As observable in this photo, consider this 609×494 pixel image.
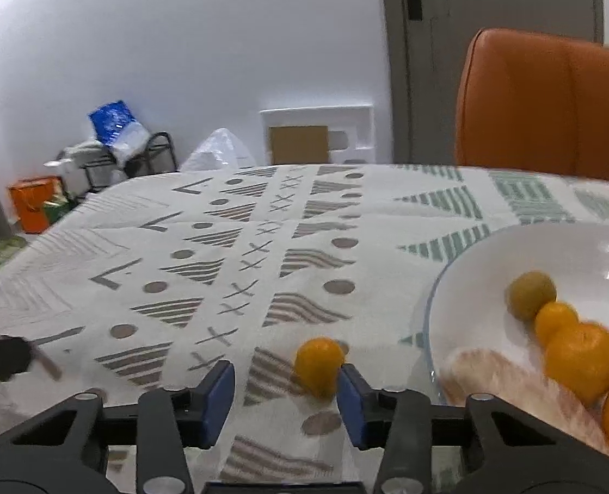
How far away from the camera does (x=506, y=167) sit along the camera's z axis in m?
0.532

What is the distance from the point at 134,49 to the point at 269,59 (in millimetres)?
661

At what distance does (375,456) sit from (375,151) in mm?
1573

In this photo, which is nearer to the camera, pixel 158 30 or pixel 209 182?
pixel 209 182

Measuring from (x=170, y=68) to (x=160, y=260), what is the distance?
64.37 inches

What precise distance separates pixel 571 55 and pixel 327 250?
2.022 ft

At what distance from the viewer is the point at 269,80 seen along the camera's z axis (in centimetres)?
157.4

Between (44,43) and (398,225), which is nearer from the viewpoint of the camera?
(398,225)

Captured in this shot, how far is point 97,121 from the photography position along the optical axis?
158.1cm

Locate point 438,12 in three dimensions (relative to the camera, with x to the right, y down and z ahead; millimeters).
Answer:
(507, -881, 1272)

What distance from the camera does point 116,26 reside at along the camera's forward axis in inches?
61.15

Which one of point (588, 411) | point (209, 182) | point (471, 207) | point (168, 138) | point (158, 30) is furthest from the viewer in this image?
point (168, 138)

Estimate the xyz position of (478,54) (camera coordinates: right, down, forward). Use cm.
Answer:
(26.6, -29.5, 52.7)

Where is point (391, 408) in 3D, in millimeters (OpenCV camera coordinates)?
(21, 38, 90)

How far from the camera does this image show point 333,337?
0.209 m

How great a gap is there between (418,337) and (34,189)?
7.930 feet

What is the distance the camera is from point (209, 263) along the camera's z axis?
11.42 inches

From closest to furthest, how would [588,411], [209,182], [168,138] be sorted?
[588,411] < [209,182] < [168,138]

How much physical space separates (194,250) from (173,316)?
0.274ft

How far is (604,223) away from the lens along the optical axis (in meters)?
0.283

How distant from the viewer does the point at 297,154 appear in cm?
165.1

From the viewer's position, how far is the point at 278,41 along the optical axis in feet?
4.852

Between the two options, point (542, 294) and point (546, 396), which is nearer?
point (546, 396)
